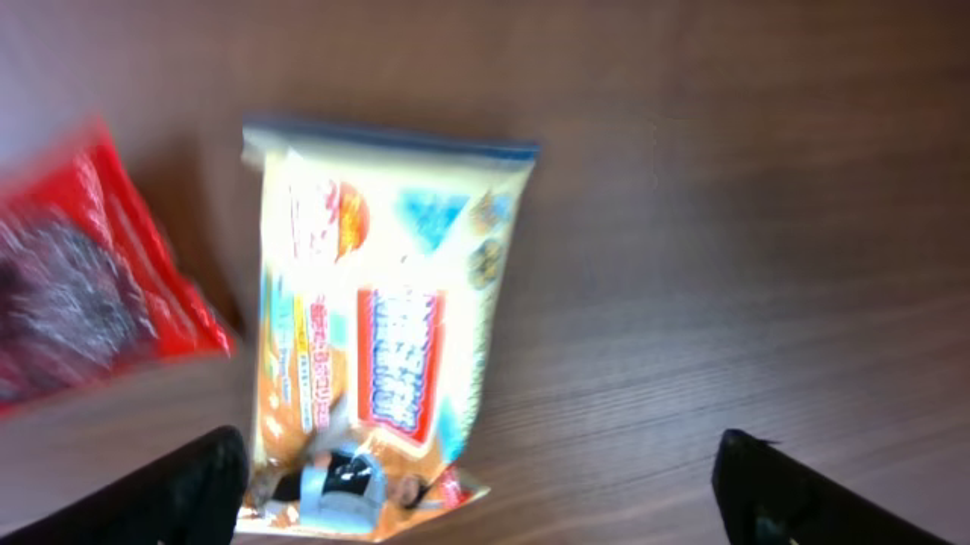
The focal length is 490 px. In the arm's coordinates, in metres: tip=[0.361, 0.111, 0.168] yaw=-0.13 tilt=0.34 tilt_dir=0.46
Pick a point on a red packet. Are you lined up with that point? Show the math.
Red packet: at (76, 288)
Spot straight below the gripper: (396, 278)
Offset right in the image: about -0.129 m
Offset up in the image: about 0.001 m
Image right, in the arm's axes = (cos(yaw), sin(yaw)) = (cos(-0.13), sin(-0.13)) = (0.992, -0.130)
Image up, in the arm's axes = (-sin(yaw), cos(yaw)) = (0.130, 0.992)
Move = offset right * image right + offset up * image up = -0.129 * (0.992, -0.130) + 0.001 * (0.130, 0.992) = (-0.128, 0.018) m
Target = tip + move = (0.361, 0.111) + (-0.128, 0.018) = (0.233, 0.129) m
Distance to move = sqrt((-0.128)^2 + 0.018^2) = 0.129 m
Lined up (within 0.02 m)? 0.129 >= 0.02, so no
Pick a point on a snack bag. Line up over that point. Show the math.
Snack bag: at (385, 333)
Spot straight below the gripper: (396, 278)
Offset right in the image: about -0.006 m
Offset up in the image: about -0.027 m
Image right, in the arm's axes = (cos(yaw), sin(yaw)) = (cos(-0.13), sin(-0.13)) = (0.992, -0.130)
Image up, in the arm's axes = (-sin(yaw), cos(yaw)) = (0.130, 0.992)
Move = offset right * image right + offset up * image up = -0.006 * (0.992, -0.130) + (-0.027) * (0.130, 0.992) = (-0.009, -0.026) m
Target = tip + move = (0.361, 0.111) + (-0.009, -0.026) = (0.352, 0.085) m
Distance to move = sqrt((-0.009)^2 + (-0.026)^2) = 0.028 m
Already lined up (within 0.02 m)? 0.028 >= 0.02, so no
